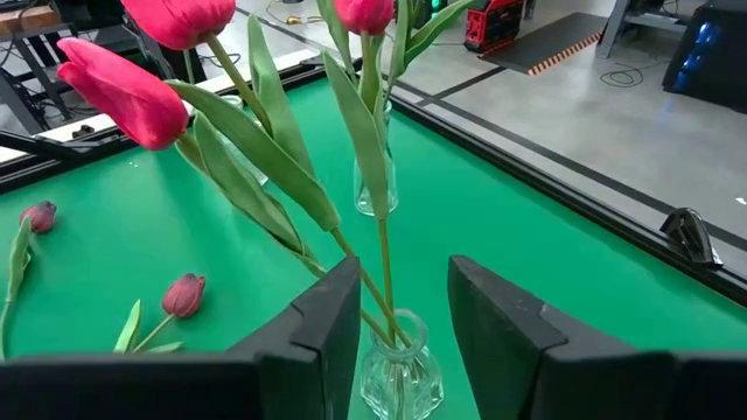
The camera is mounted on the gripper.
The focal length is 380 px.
How wide does the bright red tulip @ (128,93) measure?
a. 5cm
b. 2cm
b.
depth from camera for the leaf @ (128,336)
a. 19cm
b. 36cm
c. 5cm
d. 10cm
b.
How far does the camera sit from the green flower stem @ (245,92)?
a. 6cm
b. 17cm
c. 10cm
d. 27cm
b.
Q: distance between the leaf @ (128,336) and the green flower stem @ (245,92)?
a. 22cm
b. 32cm
c. 15cm
d. 46cm
b.
